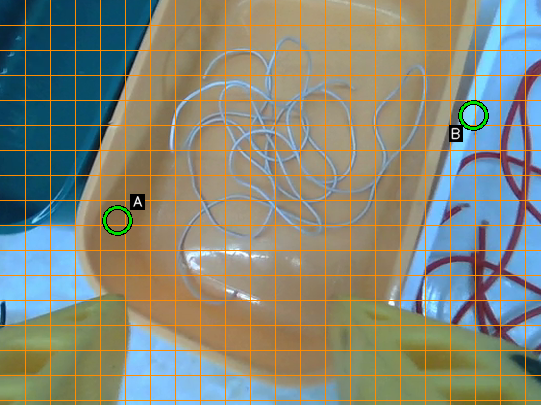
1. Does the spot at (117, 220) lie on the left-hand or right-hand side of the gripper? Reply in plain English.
Hmm, left.
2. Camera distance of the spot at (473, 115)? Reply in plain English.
About 18.0 centimeters.
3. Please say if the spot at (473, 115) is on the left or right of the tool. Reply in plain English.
Right, that's it.
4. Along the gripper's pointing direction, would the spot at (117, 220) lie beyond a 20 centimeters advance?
nope
